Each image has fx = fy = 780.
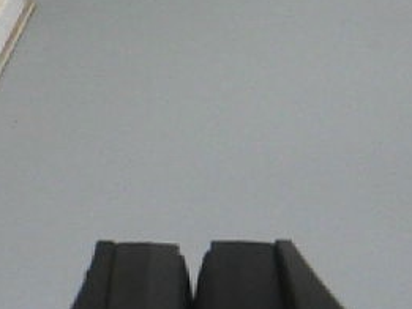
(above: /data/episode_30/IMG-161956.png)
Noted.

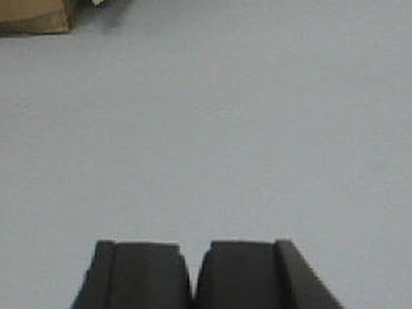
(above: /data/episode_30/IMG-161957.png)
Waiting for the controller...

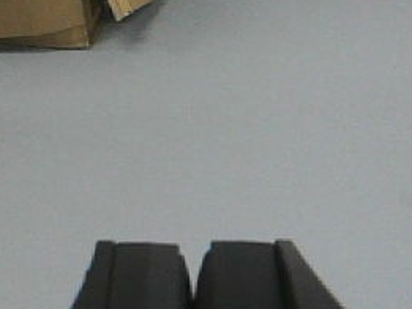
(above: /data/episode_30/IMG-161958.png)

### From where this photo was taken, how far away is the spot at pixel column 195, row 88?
~1.68 meters

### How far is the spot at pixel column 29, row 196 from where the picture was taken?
~1.43 meters

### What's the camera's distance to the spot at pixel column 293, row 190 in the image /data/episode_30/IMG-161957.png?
~1.44 meters

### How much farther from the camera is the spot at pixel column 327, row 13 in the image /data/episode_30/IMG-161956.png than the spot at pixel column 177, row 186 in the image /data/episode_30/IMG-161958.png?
0.42 meters

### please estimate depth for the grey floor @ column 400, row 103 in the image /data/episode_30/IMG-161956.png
~1.61 meters

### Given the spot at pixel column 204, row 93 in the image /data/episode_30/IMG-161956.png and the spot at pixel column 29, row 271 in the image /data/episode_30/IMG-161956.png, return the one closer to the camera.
The spot at pixel column 29, row 271 in the image /data/episode_30/IMG-161956.png

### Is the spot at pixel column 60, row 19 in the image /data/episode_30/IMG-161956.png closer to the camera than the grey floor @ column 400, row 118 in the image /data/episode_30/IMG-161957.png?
Nope

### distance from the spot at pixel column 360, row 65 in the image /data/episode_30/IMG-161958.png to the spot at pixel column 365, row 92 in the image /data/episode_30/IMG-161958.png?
~0.10 meters

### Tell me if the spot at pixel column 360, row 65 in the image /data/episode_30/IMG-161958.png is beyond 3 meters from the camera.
Nope

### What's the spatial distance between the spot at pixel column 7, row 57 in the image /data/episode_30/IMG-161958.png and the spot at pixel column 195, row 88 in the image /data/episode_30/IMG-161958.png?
~0.45 meters

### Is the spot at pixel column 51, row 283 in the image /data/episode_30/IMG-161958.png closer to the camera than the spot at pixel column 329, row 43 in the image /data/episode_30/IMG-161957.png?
Yep

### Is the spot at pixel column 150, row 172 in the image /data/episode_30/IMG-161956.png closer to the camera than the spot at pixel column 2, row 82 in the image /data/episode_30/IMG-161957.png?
Yep

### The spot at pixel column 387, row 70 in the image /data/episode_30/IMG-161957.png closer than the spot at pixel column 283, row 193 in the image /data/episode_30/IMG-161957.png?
Nope

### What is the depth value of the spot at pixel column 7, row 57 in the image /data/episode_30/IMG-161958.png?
~1.77 meters

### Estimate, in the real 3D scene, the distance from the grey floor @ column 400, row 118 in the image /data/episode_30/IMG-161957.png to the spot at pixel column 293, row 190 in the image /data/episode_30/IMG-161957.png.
~0.31 meters

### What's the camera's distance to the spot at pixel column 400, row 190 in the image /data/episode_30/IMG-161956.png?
~1.42 meters

